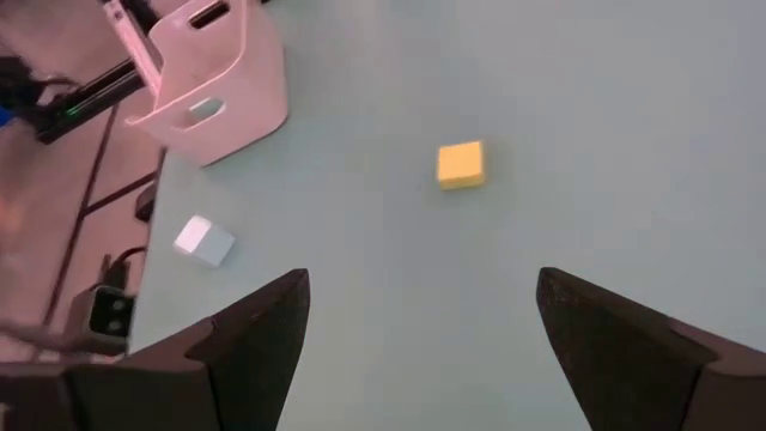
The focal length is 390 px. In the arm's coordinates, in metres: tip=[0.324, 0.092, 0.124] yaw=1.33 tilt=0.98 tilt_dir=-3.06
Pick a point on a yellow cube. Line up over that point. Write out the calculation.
Yellow cube: pixel (461, 157)
Where the gripper would land: (507, 364)
Gap right in the image: about -0.006 m
Gap up in the image: about 0.133 m
Image right, in the arm's axes = (cos(yaw), sin(yaw)) = (cos(1.33), sin(1.33)) = (0.238, 0.971)
Image up, in the arm's axes = (-sin(yaw), cos(yaw)) = (-0.971, 0.238)
Move = gap right * image right + gap up * image up = -0.006 * (0.238, 0.971) + 0.133 * (-0.971, 0.238) = (-0.131, 0.026) m
Goal = tip + move = (0.324, 0.092) + (-0.131, 0.026) = (0.193, 0.118) m
Length of the move = sqrt((-0.131)^2 + 0.026^2) = 0.134 m
Lined up to begin with (within 0.02 m)? 0.134 >= 0.02, so no
